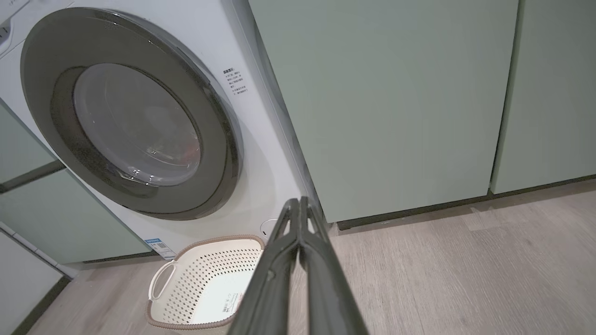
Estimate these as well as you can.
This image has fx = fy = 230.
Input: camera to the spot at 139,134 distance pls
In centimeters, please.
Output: The depth is 54.4 centimeters.
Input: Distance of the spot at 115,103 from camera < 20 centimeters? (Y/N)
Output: N
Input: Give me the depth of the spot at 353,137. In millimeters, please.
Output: Its depth is about 482 millimeters.
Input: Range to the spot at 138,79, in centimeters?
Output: Close to 45.0 centimeters.
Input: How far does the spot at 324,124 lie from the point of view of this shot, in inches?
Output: Around 18.5 inches.
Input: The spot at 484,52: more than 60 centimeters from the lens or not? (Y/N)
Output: N
